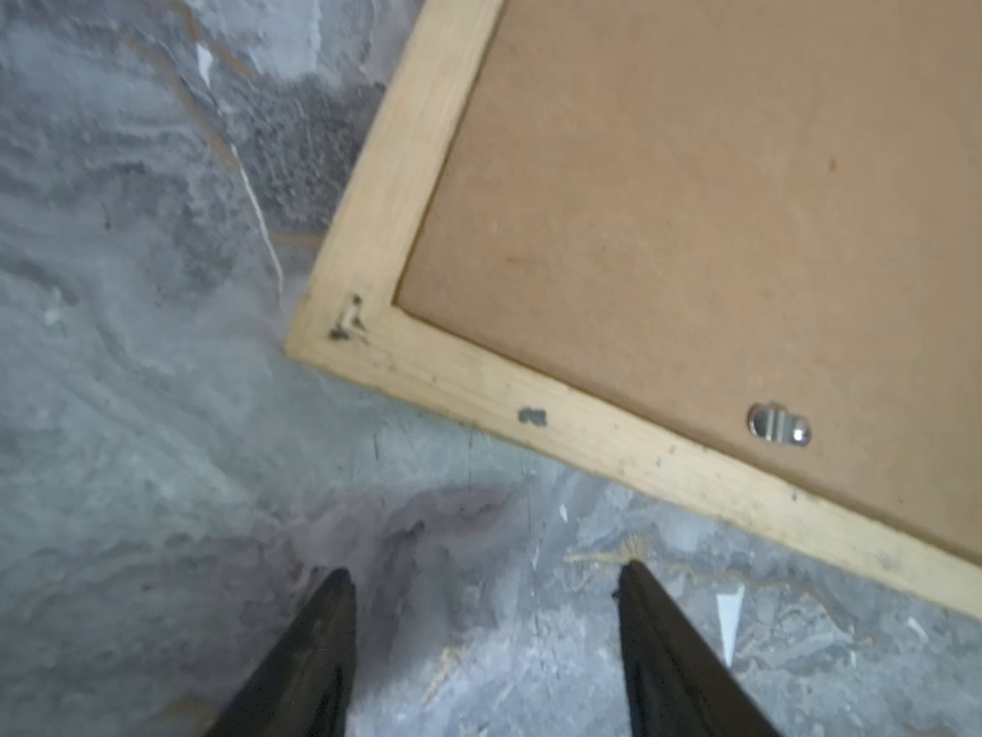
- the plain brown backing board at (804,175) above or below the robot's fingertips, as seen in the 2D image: above
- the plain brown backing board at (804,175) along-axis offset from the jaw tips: 3 inches
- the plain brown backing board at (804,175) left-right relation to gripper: right
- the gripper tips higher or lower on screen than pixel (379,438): lower
